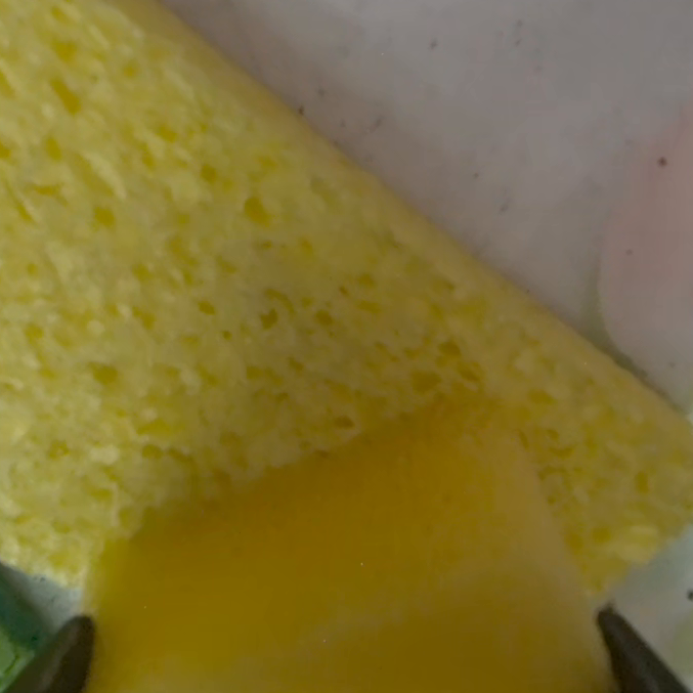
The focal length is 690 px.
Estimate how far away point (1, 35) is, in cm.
7.3
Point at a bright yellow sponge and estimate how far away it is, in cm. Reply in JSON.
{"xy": [337, 631], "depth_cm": 7.5}
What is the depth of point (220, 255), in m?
0.084
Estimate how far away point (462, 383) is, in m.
0.092
